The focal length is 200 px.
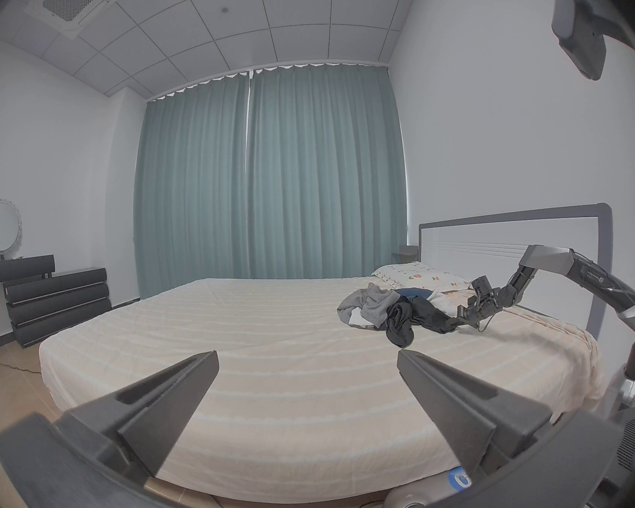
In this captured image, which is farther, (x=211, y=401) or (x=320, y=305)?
(x=320, y=305)

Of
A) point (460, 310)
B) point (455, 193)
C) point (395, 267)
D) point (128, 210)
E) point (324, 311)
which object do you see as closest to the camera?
point (460, 310)

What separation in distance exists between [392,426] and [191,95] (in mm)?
3348

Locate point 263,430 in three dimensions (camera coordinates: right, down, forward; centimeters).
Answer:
(-9.3, 31.9, 26.8)

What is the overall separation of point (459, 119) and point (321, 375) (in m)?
1.607

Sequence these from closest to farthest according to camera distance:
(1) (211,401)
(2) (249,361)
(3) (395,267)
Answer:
(1) (211,401) → (2) (249,361) → (3) (395,267)

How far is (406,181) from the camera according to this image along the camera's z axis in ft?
6.342

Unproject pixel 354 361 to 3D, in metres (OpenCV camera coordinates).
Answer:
(0.103, 0.294, 0.493)

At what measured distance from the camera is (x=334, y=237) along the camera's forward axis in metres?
1.967

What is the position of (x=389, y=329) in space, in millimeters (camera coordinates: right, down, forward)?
(255, 262, 640)

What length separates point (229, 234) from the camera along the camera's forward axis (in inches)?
76.86

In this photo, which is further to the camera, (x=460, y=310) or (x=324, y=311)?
(x=324, y=311)

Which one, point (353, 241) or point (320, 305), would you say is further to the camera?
point (353, 241)

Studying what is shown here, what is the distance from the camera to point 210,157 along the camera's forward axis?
189.3cm

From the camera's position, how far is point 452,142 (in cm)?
111.3

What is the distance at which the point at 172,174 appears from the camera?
1896 millimetres

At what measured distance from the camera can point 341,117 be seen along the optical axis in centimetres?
188.0

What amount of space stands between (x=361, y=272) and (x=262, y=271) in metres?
1.029

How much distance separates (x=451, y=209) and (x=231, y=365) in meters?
1.541

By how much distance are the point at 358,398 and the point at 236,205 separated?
79.38 inches

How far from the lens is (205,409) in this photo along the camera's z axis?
290mm

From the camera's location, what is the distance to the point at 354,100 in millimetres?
1863

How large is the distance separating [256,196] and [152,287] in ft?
5.852
